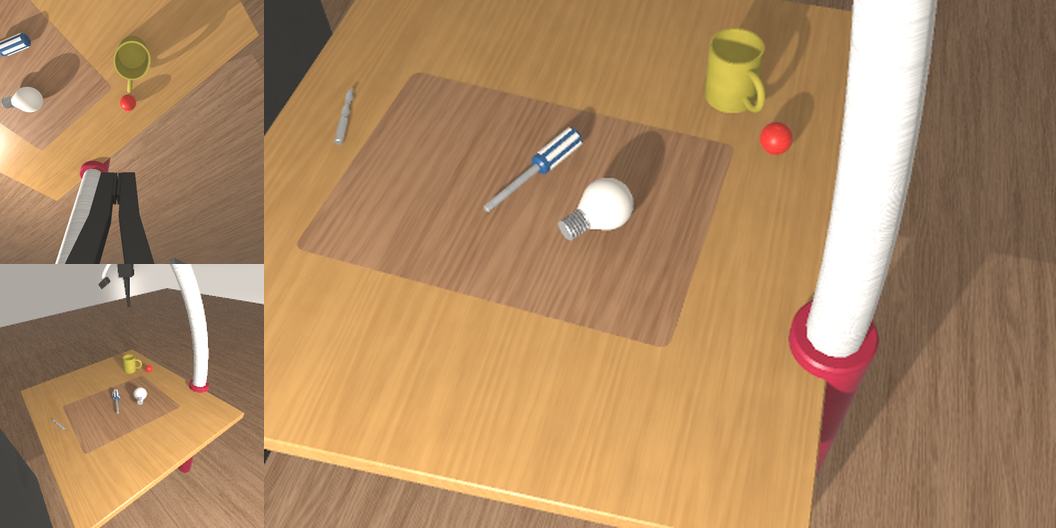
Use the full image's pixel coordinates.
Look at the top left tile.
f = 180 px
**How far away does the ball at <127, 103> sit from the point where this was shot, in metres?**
~0.409 m

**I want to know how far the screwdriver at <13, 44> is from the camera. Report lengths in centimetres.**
~35.7 cm

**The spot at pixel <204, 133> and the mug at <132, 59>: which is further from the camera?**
the spot at pixel <204, 133>

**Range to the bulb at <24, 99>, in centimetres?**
~38.9 cm

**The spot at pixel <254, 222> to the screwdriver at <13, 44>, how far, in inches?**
~101.5 in

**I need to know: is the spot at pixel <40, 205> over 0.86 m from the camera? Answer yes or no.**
yes

